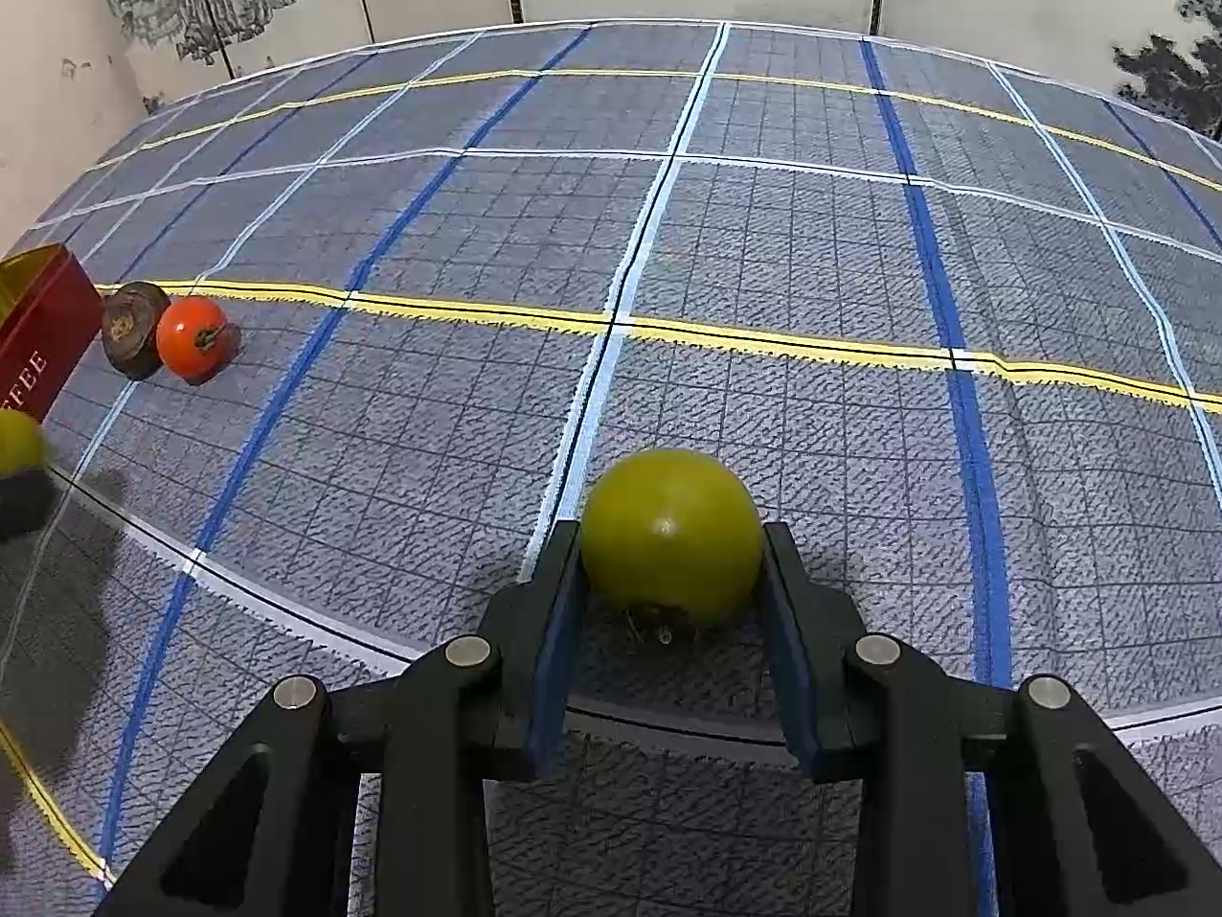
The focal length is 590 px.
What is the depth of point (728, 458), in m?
0.145
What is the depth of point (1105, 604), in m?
0.109
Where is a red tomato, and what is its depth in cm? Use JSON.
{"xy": [192, 331], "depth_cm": 15.8}
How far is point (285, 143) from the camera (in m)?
0.310
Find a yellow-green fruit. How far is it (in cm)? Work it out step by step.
Pixel: (670, 525)
Edges: (584, 511), (761, 553)
Span in pixels = √((761 − 584)² + (553 − 511)²) = 182 px
Real span ≈ 3.3 cm
Distance = focal length × real span ÷ span in pixels = 590 × 3.3 ÷ 182 = 10.7 cm
